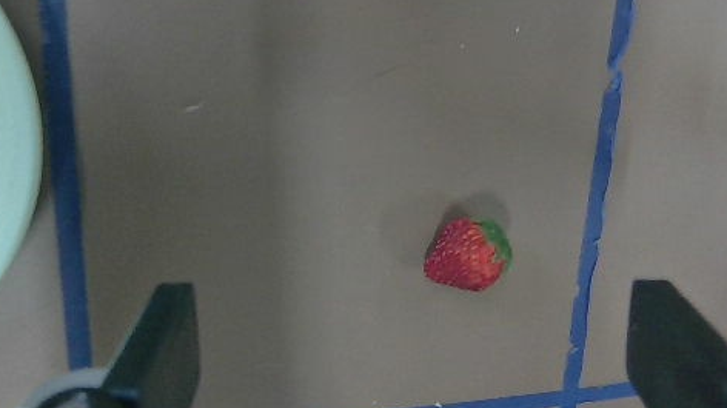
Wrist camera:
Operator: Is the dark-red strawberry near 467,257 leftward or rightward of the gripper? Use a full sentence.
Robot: The dark-red strawberry near 467,257 is positioned to the gripper's right.
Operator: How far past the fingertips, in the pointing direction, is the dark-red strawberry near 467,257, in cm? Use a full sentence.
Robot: Ignoring sideways offset, the dark-red strawberry near 467,257 is ahead of the fingertips along the gripper's axis by 14.3 cm.
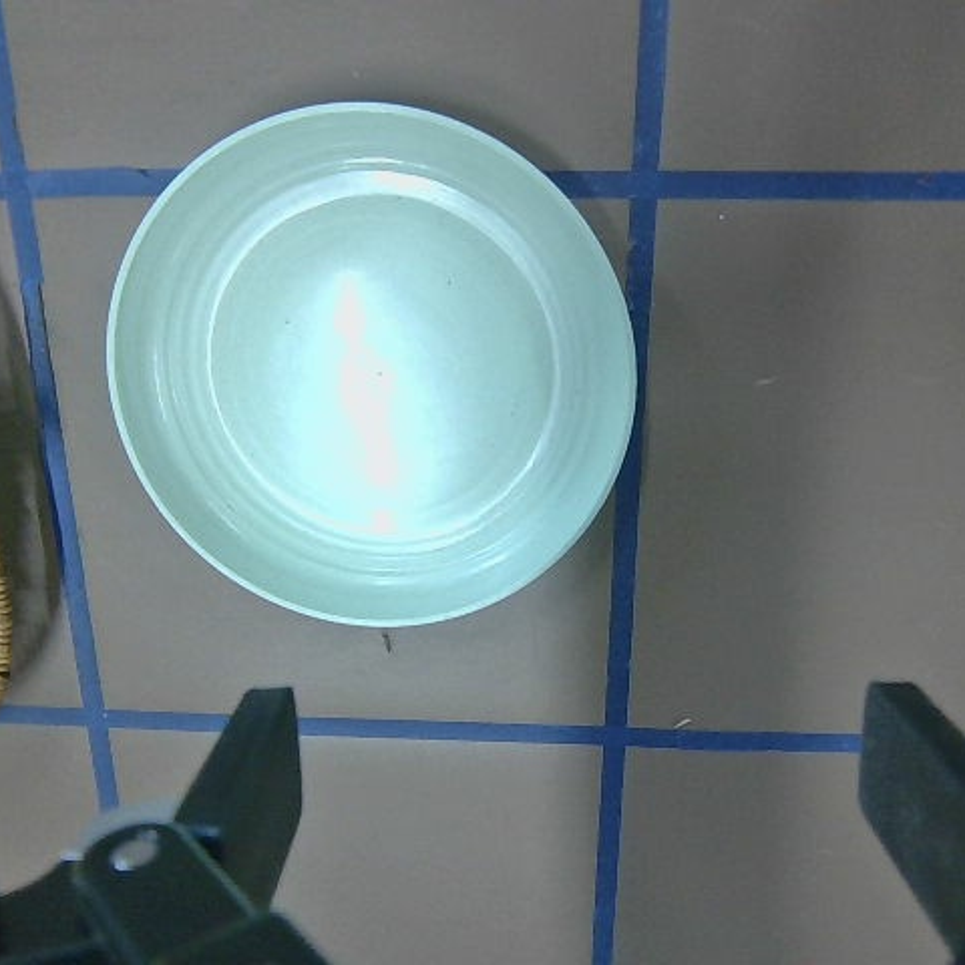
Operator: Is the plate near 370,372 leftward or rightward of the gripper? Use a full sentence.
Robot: The plate is positioned to the gripper's left.
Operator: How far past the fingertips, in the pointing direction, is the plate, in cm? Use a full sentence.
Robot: Ignoring sideways offset, the plate is ahead of the fingertips along the gripper's axis by 21.9 cm.
